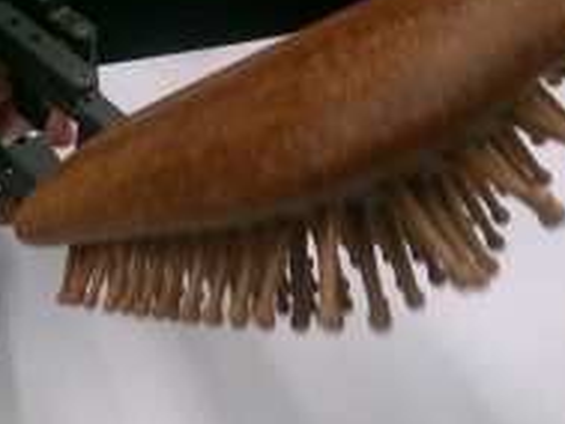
Q1. Depth ordering question: the surface at 70,76 in front of the surface at 324,404 relative to the camera? Write 1 for yes and 0 for no.
A1. 1

Q2. Compute the depth of the surface at 183,22 in camera coordinates. Answer in inches.
A2. ~45.7 inches

Q3. I'd like the distance from the camera to the surface at 37,52. Answer in inches.
A3. ~8.2 inches

Q4. How far does the camera sit from the surface at 19,58, in inches?
A4. ~8.4 inches

Q5. how far is the surface at 19,58 from the surface at 324,404 in real life
Answer in inches.
A5. ~7.2 inches

Q6. Depth to the surface at 180,168, please. Answer in inches.
A6. ~4.1 inches

Q7. The surface at 470,64 is how far from the camera, in inches?
A7. ~3.7 inches

